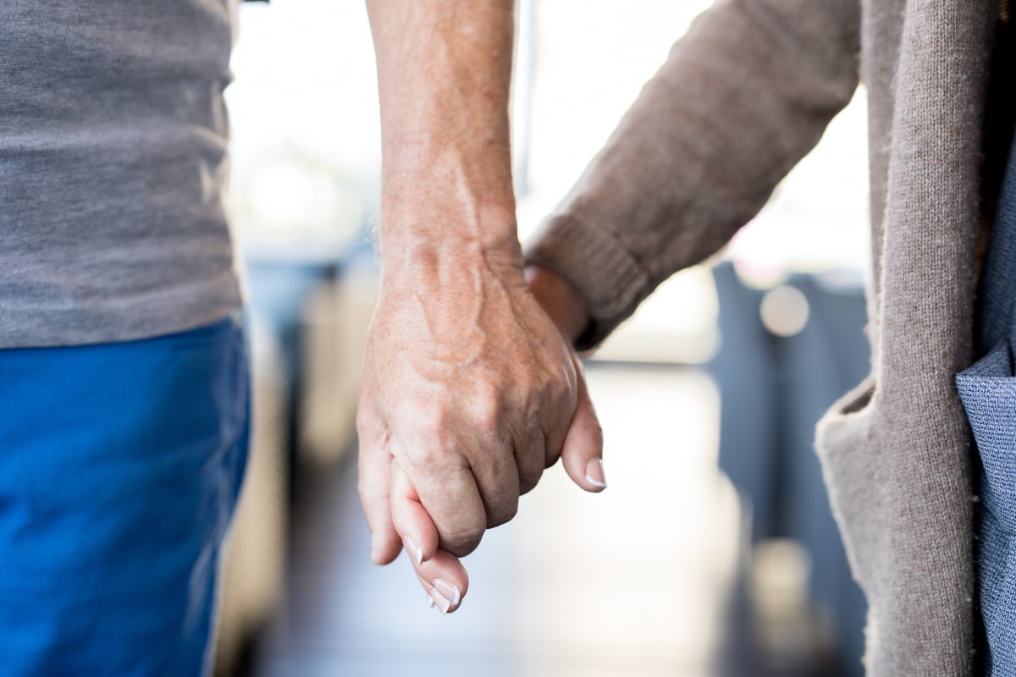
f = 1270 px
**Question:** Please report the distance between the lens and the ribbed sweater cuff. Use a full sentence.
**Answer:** Measured from the camera, the ribbed sweater cuff is 63.2 centimetres away.

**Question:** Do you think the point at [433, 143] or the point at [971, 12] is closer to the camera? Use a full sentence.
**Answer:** For the point at [433, 143] versus the point at [971, 12], closer to the camera is the point at [971, 12].

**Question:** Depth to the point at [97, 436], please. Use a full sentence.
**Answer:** From the viewpoint of this photo, the point at [97, 436] is 53.6 centimetres away.

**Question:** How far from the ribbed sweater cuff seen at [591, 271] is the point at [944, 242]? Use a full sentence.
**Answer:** The direct distance between the point at [944, 242] and the ribbed sweater cuff seen at [591, 271] works out to 20.4 centimetres.

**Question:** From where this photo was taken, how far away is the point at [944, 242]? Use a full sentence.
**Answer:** The estimated depth of the point at [944, 242] from the camera is 46.7 centimetres.

